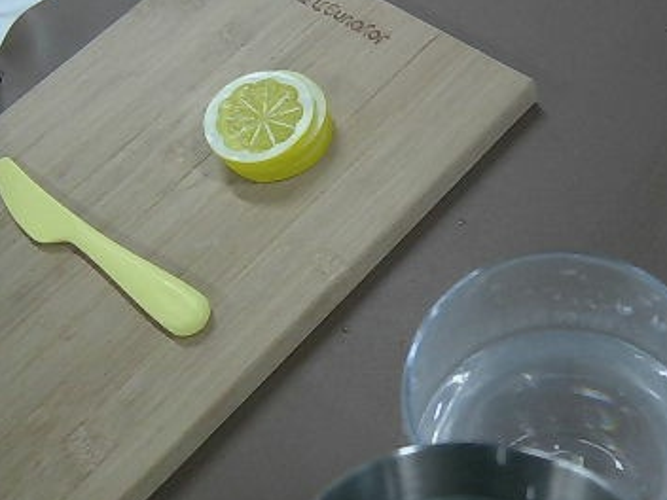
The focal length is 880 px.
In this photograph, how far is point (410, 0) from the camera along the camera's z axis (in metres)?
0.513

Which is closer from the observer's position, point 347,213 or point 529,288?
point 529,288

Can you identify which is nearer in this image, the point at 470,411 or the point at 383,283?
the point at 470,411

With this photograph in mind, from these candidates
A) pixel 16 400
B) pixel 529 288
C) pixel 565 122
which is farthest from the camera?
pixel 565 122

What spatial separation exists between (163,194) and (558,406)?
0.975 ft

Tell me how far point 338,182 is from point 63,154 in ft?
0.523

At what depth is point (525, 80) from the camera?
0.445 m

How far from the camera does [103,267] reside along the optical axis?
0.437 metres

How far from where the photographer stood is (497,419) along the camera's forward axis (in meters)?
0.205

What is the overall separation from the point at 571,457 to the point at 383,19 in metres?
0.335

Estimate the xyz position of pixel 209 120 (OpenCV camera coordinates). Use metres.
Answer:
(-0.063, -0.066, 0.452)

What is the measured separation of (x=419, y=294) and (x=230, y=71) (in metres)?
0.177

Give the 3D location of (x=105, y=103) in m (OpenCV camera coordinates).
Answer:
(-0.128, -0.083, 0.505)

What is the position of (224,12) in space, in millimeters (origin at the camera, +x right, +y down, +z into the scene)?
(-64, -140, 523)

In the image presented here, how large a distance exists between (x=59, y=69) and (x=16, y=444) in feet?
0.757

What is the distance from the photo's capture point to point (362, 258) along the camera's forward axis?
415 mm

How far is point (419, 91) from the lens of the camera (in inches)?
17.98

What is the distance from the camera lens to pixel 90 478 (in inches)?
15.25

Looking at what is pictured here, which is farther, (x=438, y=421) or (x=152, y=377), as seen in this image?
(x=152, y=377)

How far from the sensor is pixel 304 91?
1.467ft

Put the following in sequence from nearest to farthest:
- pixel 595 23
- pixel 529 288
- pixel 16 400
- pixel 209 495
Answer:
pixel 529 288
pixel 209 495
pixel 16 400
pixel 595 23

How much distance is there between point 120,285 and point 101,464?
0.283ft

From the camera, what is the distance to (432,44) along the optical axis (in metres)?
0.471
